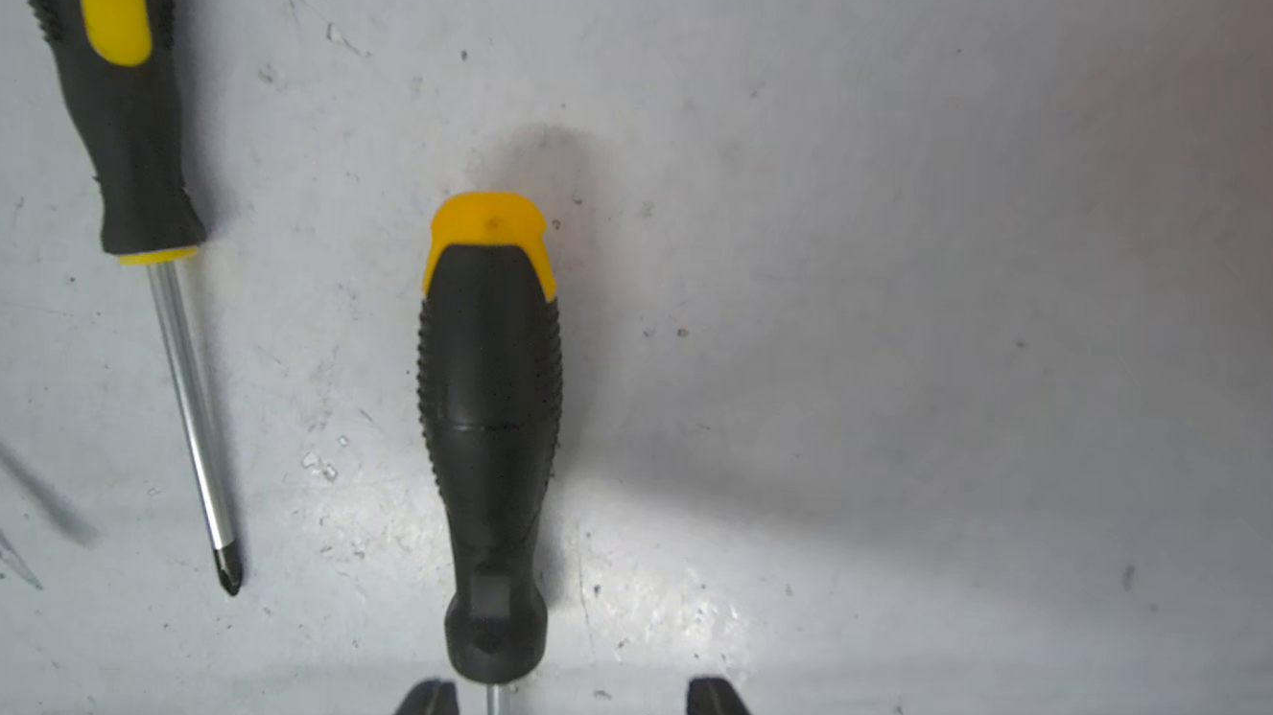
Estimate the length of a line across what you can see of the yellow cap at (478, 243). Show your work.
True span ~ 1.9 cm
Edges: (432, 241), (545, 248)
Span in pixels = sqrt((545 - 432)**2 + (248 - 241)**2) = 113 px
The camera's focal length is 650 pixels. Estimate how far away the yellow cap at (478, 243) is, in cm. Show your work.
Distance = focal length * true span / span in pixels = 650 * 1.9 / 113 = 10.9 cm
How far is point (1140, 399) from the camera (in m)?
0.111
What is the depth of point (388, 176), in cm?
12.9
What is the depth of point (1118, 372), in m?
0.111
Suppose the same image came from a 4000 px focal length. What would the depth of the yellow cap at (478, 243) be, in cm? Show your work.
Distance = focal length * true span / span in pixels = 4000 * 1.9 / 113 = 67.3 cm
